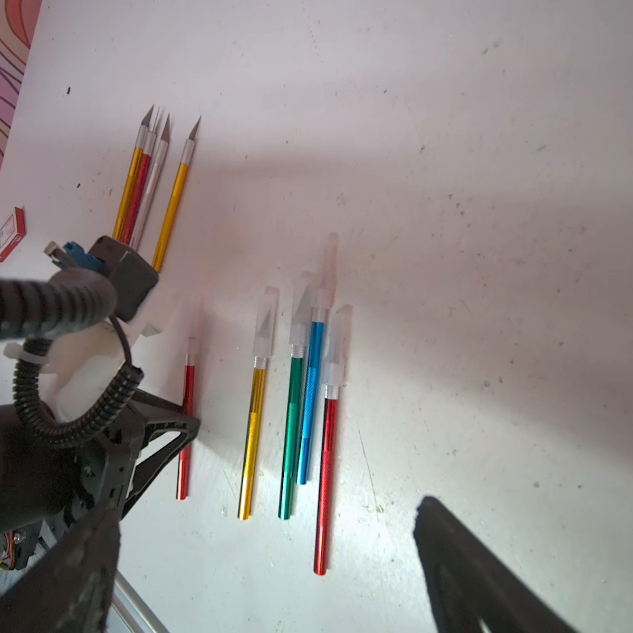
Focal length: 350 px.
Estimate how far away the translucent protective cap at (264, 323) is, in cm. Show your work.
True size ≈ 4.7 cm
Opposite edges: (261, 358), (269, 287)
Size in pixels = √((269 - 261)² + (358 - 287)²) = 71 px
Depth = focal length · true size / size in pixels = 350 · 4.7 / 71 = 23.2 cm
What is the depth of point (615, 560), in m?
0.15
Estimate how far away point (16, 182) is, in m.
0.50
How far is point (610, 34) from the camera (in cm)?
16.7
